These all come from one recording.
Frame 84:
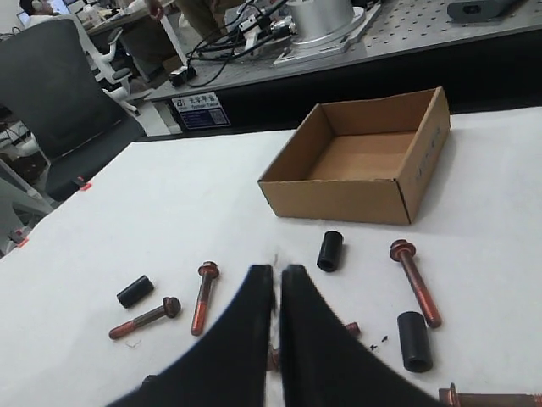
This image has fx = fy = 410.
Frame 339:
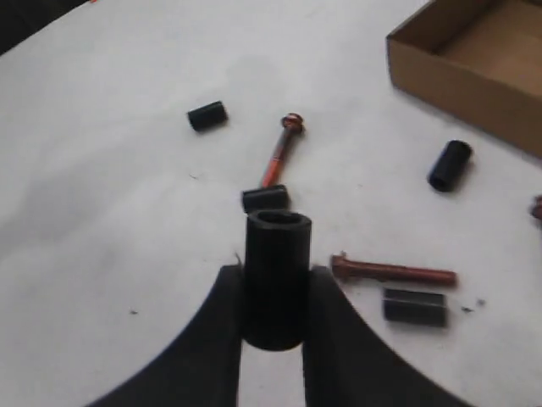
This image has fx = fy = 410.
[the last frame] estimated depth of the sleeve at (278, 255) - 3.9 in
